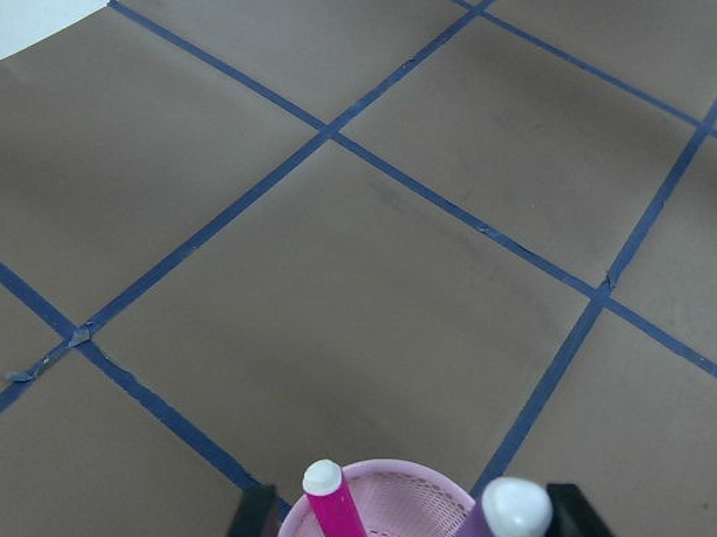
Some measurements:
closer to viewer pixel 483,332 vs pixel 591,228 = pixel 483,332
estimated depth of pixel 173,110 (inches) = 21
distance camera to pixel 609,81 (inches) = 24
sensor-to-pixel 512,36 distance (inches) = 25
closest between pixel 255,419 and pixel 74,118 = pixel 255,419
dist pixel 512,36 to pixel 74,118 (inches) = 16
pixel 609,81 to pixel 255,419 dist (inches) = 19
